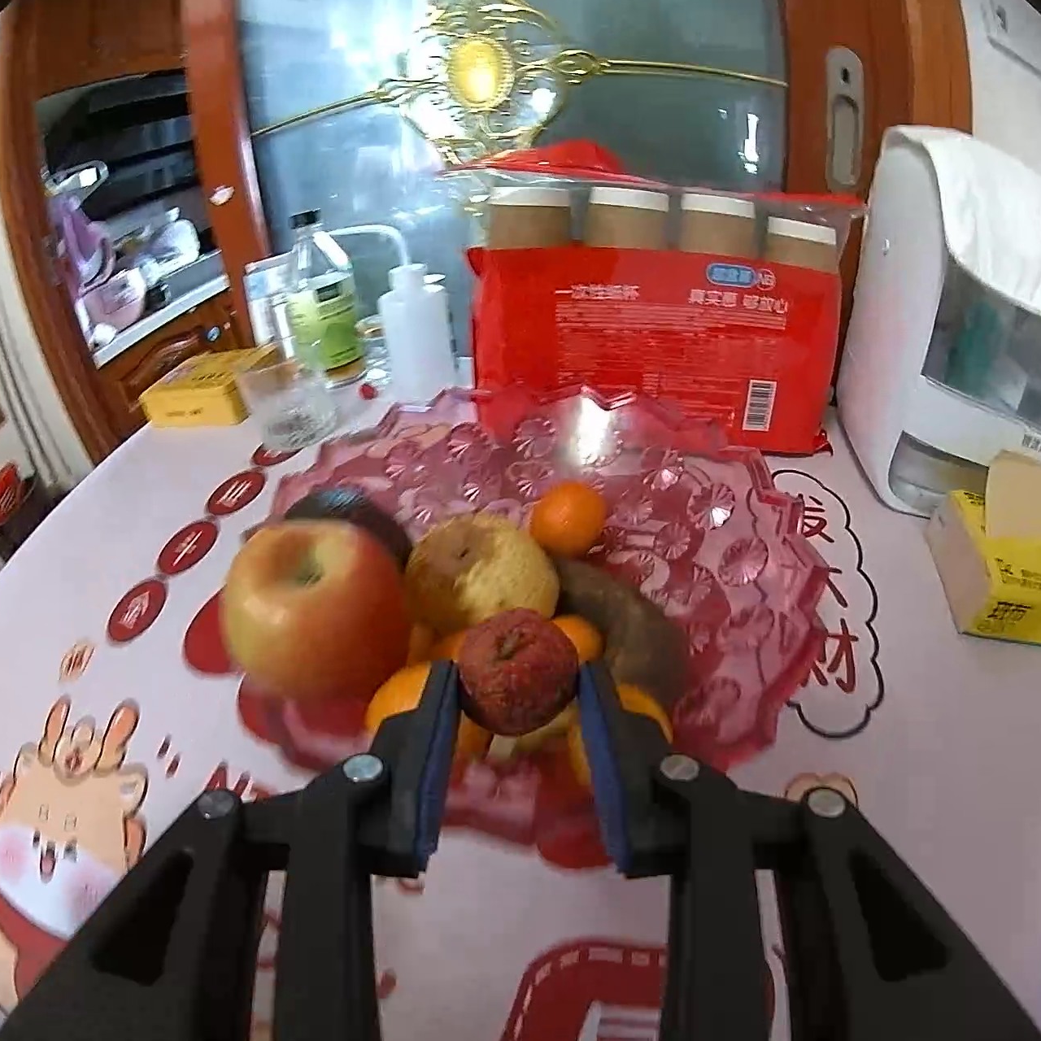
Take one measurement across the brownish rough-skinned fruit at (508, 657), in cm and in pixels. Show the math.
Actual size ≈ 2.8 cm
Endpoints: (489, 619), (542, 724)
Size in pixels = √((542 − 489)² + (724 − 619)²) = 118 px
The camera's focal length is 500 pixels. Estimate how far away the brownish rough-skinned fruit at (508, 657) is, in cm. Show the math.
Distance from the camera = focal length × actual size ÷ size in pixels = 500 × 2.8 ÷ 118 = 11.9 cm
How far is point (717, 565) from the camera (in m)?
0.242
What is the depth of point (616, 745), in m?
0.085
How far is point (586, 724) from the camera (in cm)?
10.4
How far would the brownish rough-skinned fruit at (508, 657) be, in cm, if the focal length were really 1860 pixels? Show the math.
Distance from the camera = focal length × actual size ÷ size in pixels = 1860 × 2.8 ÷ 118 = 44.1 cm
